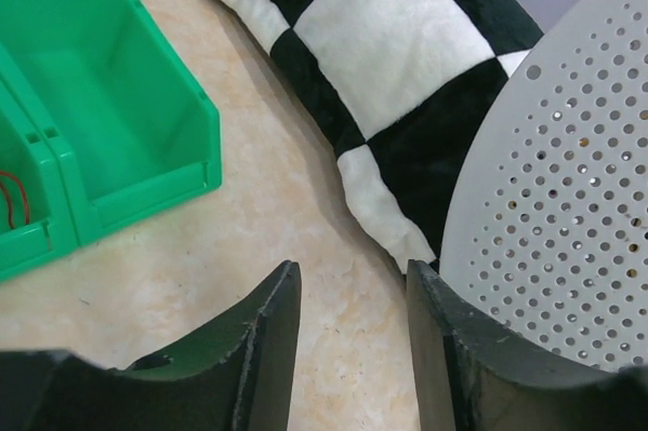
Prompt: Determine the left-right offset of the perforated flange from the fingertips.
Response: Probably 66 mm right.

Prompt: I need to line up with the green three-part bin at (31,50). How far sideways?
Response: About 255 mm left.

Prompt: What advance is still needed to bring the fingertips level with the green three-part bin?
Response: Something like 252 mm.

